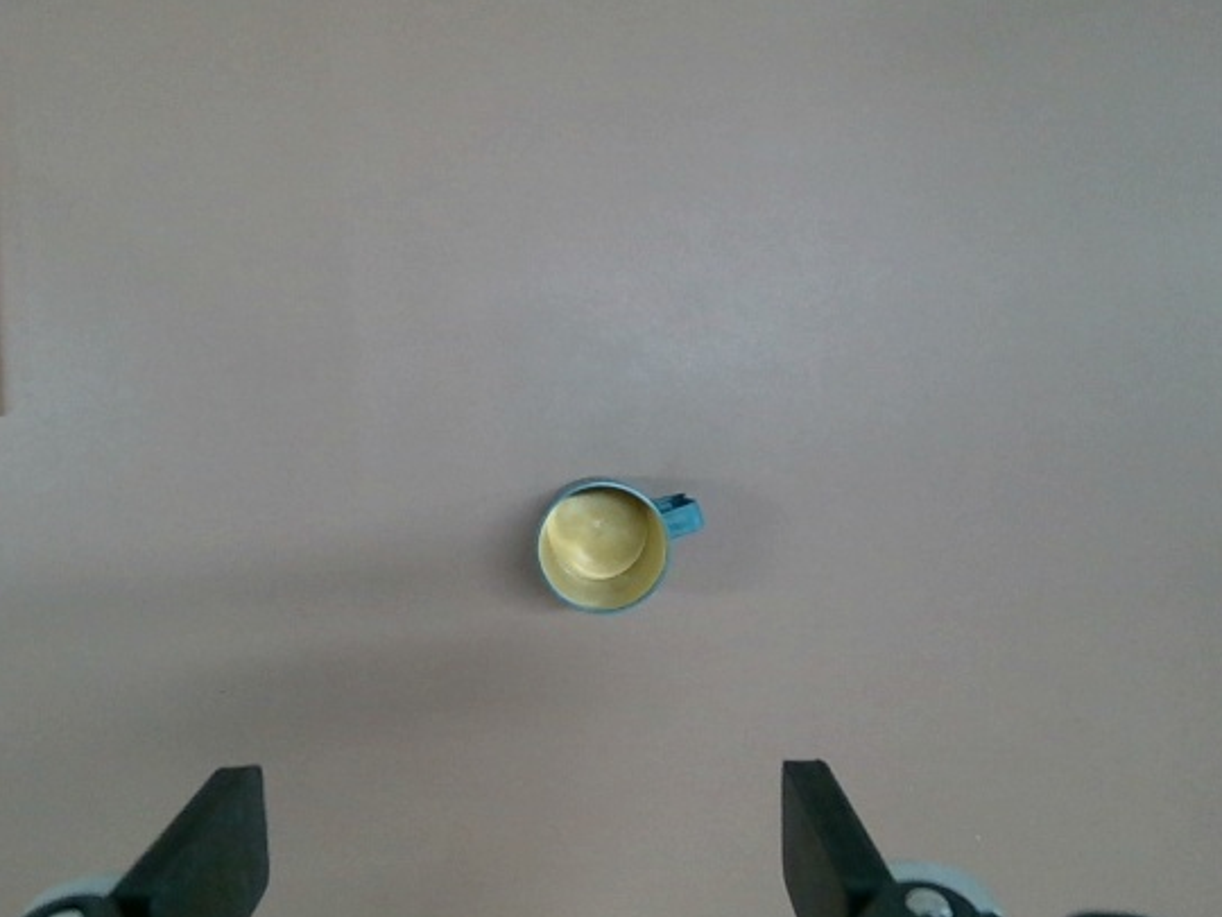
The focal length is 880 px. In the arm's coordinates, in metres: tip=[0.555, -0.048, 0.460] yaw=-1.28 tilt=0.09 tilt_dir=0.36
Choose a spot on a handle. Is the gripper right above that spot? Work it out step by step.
Handle: pixel (680, 510)
Going straight down, the gripper lands at: (565, 524)
Error right in the picture ≈ 0.078 m
Error up in the picture ≈ 0.010 m
Picture right, in the arm's axes = (cos(yaw), sin(yaw)) = (cos(-1.28), sin(-1.28)) = (0.287, -0.958)
Picture up, in the arm's axes = (-sin(yaw), cos(yaw)) = (0.958, 0.287)
Move = error right × picture right + error up × picture up = 0.078 × (0.287, -0.958) + 0.010 × (0.958, 0.287) = (0.032, -0.072) m
Target = tip + move = (0.555, -0.048) + (0.032, -0.072) = (0.587, -0.120) m
Distance to move = √(0.032² + (-0.072)²) = 0.079 m
Lined up (within 0.02 m)? 0.079 ≥ 0.02, so no
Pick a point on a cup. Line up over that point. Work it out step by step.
Cup: pixel (605, 533)
Going straight down, the gripper lands at: (565, 524)
Error right in the picture ≈ 0.027 m
Error up in the picture ≈ -0.007 m
Picture right, in the arm's axes = (cos(yaw), sin(yaw)) = (cos(-1.28), sin(-1.28)) = (0.287, -0.958)
Picture up, in the arm's axes = (-sin(yaw), cos(yaw)) = (0.958, 0.287)
Move = error right × picture right + error up × picture up = 0.027 × (0.287, -0.958) + (-0.007) × (0.958, 0.287) = (0.001, -0.028) m
Target = tip + move = (0.555, -0.048) + (0.001, -0.028) = (0.556, -0.076) m
Distance to move = √(0.001² + (-0.028)²) = 0.028 m
Lined up before moving (within 0.02 m)? 0.028 ≥ 0.02, so no
